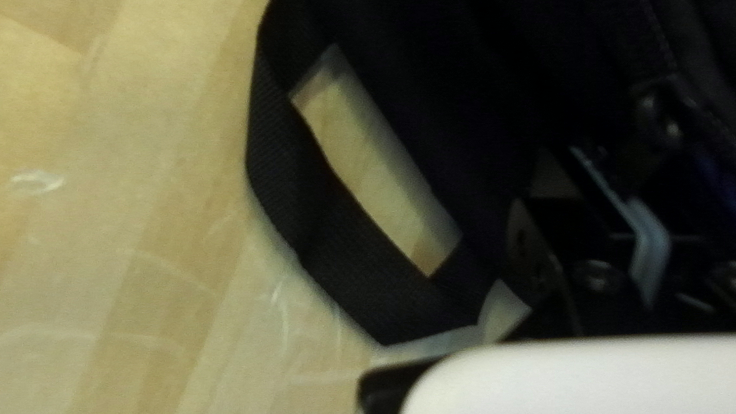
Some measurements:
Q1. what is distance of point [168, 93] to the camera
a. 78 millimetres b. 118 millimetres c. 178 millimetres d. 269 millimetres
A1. c. 178 millimetres

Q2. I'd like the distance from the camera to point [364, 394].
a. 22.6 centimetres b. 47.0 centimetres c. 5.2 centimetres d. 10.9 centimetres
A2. d. 10.9 centimetres

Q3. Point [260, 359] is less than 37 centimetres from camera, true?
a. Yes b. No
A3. a. Yes

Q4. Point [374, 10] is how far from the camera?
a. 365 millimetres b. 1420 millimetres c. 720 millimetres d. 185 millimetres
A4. d. 185 millimetres

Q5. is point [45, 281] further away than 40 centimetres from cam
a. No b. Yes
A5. a. No

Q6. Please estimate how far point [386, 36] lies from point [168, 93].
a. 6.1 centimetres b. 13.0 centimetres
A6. a. 6.1 centimetres

